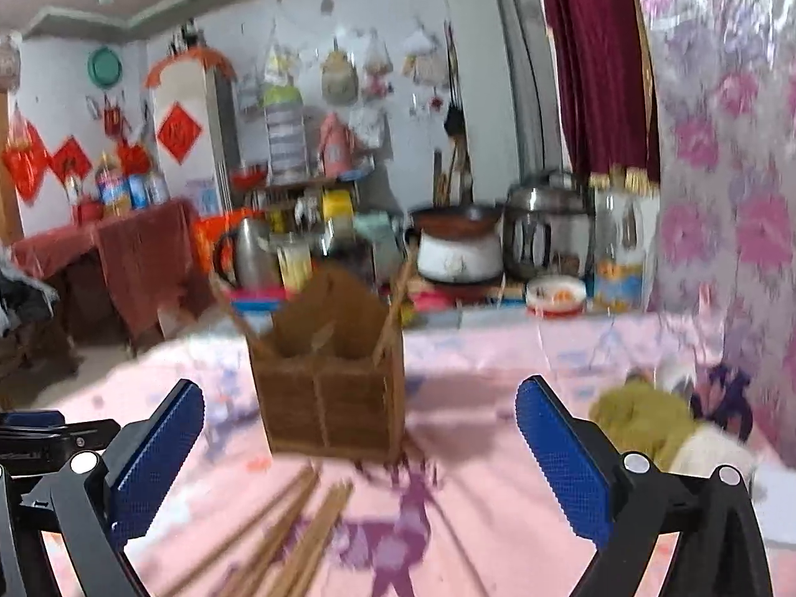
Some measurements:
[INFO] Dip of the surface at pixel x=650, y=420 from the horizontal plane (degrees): 11
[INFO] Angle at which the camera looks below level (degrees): 17
